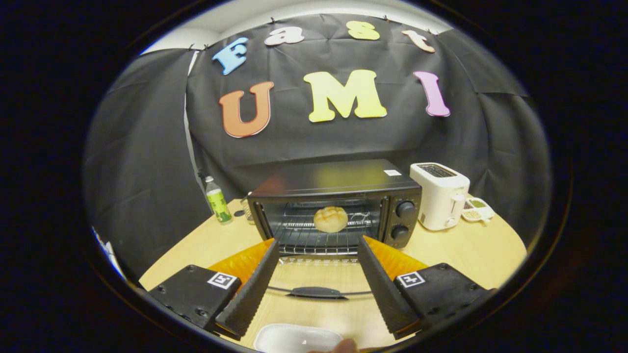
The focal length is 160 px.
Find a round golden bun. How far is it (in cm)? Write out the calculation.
Location: (330, 219)
Edge pixels: (313, 219), (348, 219)
Span in pixels = 348 − 313 = 35 px
Physical span ≈ 7.0 cm
Distance = focal length × physical span / span in pixels = 160 × 7.0 / 35 = 32.0 cm
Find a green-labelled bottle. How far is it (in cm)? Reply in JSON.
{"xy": [218, 200], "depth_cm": 47.2}
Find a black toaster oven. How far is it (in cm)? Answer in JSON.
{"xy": [338, 189], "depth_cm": 26.4}
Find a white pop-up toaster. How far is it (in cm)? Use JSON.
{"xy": [440, 194], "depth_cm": 29.6}
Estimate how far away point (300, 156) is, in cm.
65.9
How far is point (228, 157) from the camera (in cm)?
70.0
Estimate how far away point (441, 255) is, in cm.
24.5
